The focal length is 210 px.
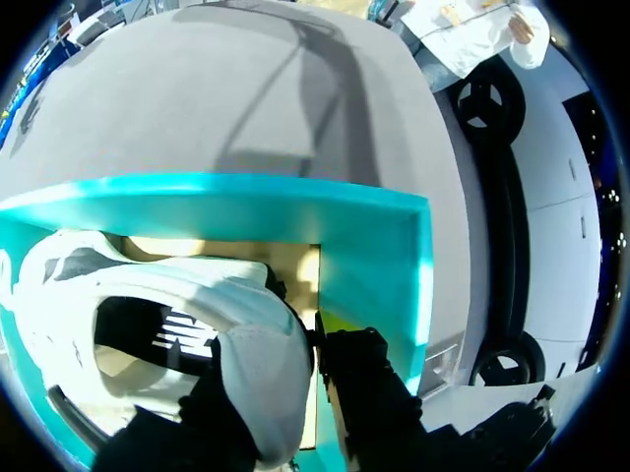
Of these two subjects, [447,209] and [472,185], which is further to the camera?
[472,185]

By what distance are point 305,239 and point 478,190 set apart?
2.089 m

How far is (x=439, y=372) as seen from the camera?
239 mm

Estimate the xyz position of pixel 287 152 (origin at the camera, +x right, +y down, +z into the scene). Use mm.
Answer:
(-22, -90, 215)

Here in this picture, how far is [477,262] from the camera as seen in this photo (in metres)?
1.318

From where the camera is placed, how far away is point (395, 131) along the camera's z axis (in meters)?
0.263

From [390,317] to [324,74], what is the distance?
32.5 cm

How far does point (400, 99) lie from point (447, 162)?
13.8 cm

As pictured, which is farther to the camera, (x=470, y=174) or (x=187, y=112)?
(x=470, y=174)

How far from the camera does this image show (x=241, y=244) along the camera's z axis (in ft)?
0.615

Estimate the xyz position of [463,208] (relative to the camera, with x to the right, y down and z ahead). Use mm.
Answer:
(269, -46, 287)

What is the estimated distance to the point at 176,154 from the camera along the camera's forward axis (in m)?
0.184

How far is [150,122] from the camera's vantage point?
0.177 meters

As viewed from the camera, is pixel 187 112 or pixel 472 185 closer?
pixel 187 112

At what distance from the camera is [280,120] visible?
21.8 centimetres

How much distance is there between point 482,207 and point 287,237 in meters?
2.081

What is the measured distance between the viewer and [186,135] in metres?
0.189

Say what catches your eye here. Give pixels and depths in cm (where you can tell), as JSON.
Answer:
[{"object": "shoe", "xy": [262, 374]}, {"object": "box wall", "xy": [374, 256], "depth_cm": 10.9}]
